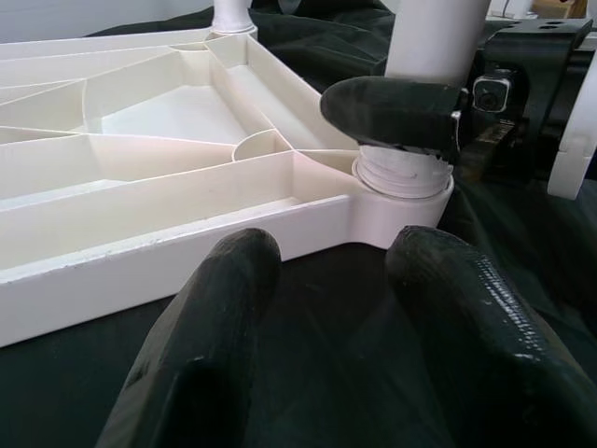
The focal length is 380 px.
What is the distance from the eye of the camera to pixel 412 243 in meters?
0.076

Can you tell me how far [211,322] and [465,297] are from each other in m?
0.037

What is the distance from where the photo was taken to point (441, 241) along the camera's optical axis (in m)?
0.072

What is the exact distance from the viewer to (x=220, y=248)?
73 mm

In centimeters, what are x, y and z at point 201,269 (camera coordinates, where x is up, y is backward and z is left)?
(-0.8, -6.5, 1.7)

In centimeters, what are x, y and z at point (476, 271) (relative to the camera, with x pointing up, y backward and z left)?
(-0.7, -6.0, -2.8)

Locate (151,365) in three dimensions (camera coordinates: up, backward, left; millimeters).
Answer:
(-18, -48, 19)

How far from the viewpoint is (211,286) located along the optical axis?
2.28 inches

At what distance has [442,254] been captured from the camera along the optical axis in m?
0.066

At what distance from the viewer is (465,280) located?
59mm

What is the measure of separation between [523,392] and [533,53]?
0.048 m

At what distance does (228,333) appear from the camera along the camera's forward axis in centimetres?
5.3

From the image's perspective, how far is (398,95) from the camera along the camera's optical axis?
5.7 cm

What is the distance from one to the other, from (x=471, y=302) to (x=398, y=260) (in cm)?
2.5

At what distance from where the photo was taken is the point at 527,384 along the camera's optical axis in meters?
0.047
